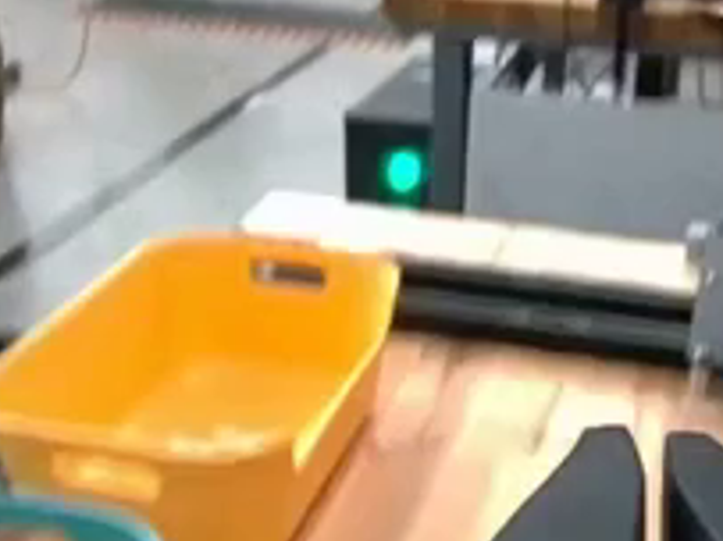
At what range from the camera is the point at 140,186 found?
3.23m

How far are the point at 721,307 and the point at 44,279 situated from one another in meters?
2.23

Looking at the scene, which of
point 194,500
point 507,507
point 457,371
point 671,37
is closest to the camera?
point 194,500

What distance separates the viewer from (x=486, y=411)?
639 mm

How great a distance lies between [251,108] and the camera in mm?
3786

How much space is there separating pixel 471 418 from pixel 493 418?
12mm

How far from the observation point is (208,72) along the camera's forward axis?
163.13 inches

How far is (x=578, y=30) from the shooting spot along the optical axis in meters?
1.63

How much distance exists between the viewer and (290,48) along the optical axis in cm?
444.6

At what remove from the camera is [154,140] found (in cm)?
354.5

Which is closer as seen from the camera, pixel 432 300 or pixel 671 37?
pixel 432 300

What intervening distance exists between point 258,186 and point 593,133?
5.593ft

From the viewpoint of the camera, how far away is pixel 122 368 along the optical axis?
62.3cm

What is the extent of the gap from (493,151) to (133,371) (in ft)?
3.58

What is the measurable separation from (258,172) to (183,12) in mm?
1864

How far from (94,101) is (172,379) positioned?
10.955 feet

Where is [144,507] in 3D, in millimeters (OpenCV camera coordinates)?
(-87, 97, 493)

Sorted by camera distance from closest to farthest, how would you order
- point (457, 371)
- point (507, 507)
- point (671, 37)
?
point (507, 507)
point (457, 371)
point (671, 37)

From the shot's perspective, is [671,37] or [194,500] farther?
[671,37]

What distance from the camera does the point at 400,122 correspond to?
7.241 feet

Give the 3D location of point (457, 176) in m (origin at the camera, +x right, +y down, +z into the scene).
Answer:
(0.154, -0.147, 1.801)

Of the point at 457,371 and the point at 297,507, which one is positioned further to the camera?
the point at 457,371

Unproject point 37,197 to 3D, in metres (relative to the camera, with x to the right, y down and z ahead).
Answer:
(-0.819, -0.188, 3.164)
